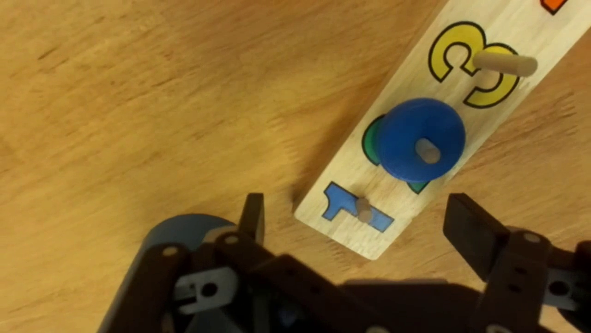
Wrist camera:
<question>the blue disk at (402, 139) or the pale wooden strip at (386, 189) nearer to camera</question>
<answer>blue disk</answer>
<question>Grasp planning: width of the blue disk at (402, 139), in inches?</question>
<answer>1.4</answer>
